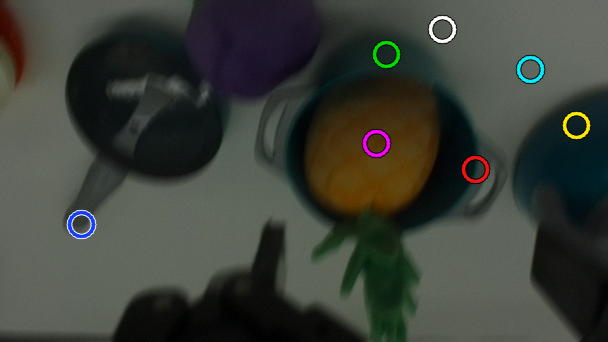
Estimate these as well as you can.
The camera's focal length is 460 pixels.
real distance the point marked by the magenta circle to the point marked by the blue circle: 28.7cm
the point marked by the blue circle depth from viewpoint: 40.5cm
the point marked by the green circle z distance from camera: 27.0cm
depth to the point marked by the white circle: 30.6cm
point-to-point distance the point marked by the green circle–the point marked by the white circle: 6.2cm
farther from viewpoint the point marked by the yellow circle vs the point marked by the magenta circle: the point marked by the yellow circle
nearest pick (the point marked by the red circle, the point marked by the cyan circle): the point marked by the red circle
